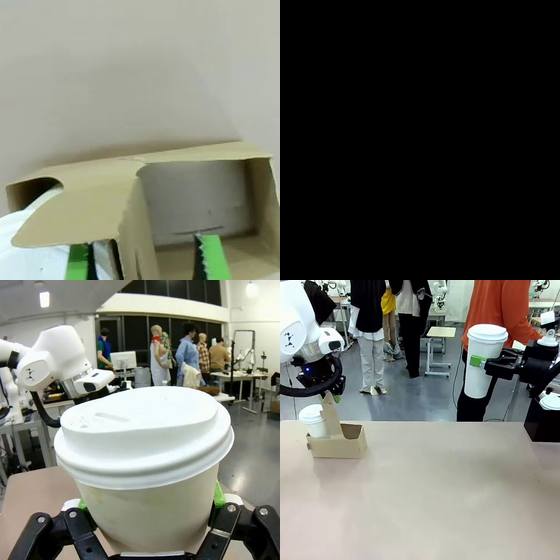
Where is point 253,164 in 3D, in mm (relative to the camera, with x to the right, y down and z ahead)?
(94, 20, 330)

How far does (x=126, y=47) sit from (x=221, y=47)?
3.18 inches

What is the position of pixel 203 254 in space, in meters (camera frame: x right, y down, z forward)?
(0.023, 0.041, 0.141)

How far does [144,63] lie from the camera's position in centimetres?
34.5

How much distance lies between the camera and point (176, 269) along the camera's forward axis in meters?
0.29

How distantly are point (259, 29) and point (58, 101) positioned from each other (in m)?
0.18

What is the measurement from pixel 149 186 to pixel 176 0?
16.3cm

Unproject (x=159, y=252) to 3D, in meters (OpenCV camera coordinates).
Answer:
(0.016, 0.094, 0.333)

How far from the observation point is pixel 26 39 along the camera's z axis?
34.8 cm

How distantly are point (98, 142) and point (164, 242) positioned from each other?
0.10 m

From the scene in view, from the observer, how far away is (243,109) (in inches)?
13.51

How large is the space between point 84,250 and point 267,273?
0.606 ft

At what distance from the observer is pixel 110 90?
0.35 metres

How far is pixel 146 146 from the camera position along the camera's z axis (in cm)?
34.7

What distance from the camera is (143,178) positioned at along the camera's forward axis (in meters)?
0.35

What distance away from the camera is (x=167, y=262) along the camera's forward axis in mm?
310

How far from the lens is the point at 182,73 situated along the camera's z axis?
0.34 meters

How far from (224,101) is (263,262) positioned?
137mm
